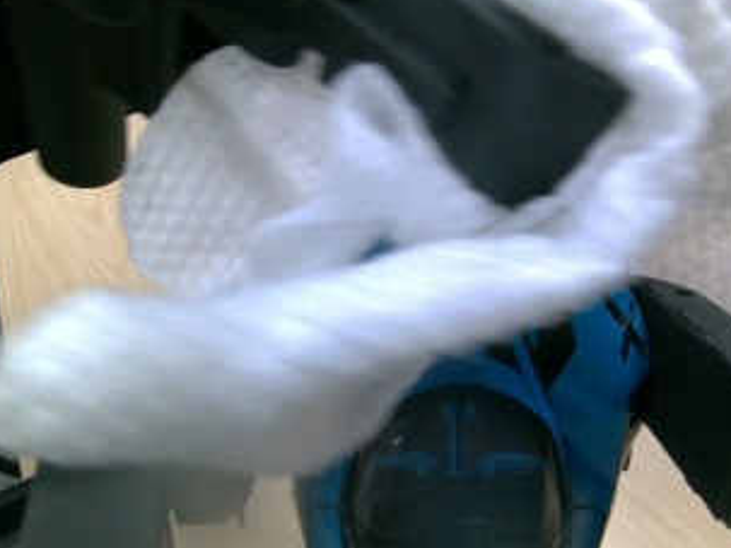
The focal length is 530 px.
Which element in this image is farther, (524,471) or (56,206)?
(56,206)

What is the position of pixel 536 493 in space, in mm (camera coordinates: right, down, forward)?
(28, 35, 82)

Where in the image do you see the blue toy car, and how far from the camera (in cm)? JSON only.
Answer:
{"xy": [476, 459], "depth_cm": 8.2}

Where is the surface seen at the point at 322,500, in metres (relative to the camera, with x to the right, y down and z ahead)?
(-0.007, 0.038, 0.088)

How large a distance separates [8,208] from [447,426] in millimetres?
471

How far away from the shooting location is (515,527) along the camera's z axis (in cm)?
8.2

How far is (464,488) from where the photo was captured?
0.271 ft

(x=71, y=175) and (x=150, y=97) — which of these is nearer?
(x=150, y=97)

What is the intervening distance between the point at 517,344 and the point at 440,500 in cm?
2.8

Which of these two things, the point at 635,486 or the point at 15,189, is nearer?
the point at 635,486

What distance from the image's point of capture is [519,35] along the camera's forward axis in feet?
0.173

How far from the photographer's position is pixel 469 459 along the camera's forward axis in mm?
82

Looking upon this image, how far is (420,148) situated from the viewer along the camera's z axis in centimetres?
6.1

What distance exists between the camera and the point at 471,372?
0.268 feet

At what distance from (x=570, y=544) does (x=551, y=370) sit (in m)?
0.030

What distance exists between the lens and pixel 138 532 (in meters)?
0.058

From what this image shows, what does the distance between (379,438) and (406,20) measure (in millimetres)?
61

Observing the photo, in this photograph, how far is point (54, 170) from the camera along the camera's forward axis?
0.149 meters
